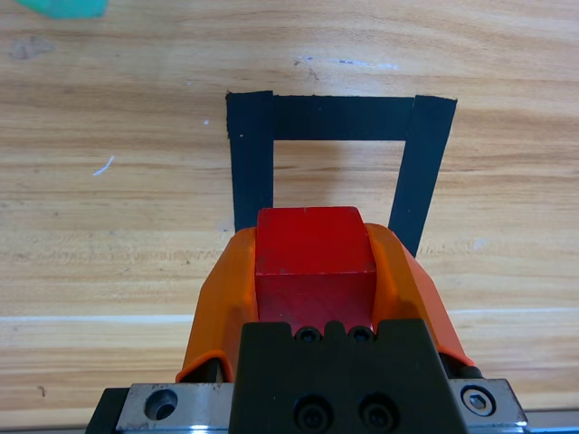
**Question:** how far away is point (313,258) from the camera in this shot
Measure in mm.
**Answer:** 117 mm

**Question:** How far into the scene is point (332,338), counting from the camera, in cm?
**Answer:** 7.8 cm

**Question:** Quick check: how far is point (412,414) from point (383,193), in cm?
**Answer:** 13.1 cm

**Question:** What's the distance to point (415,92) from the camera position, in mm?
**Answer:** 156 mm

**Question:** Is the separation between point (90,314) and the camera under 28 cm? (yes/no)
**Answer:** Yes

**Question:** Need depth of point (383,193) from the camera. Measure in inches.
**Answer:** 7.1 in

